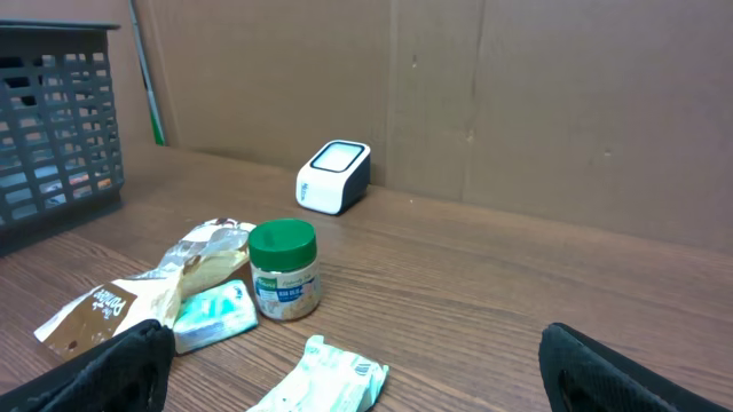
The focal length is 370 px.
Pick the nearer of the point at (567, 339) and the point at (623, 155).
That's the point at (567, 339).
what is distance of the point at (477, 283) to the camera
I'd estimate 16.9 inches.
Looking at this photo, would you say the point at (494, 284) is nearer to the camera than the point at (664, 234)?
Yes.
distance from camera to the point at (168, 208)?
It's 24.4 inches away.
In this photo, does the point at (430, 53) lie less than 30 inches from the point the shot was taken from?
Yes.
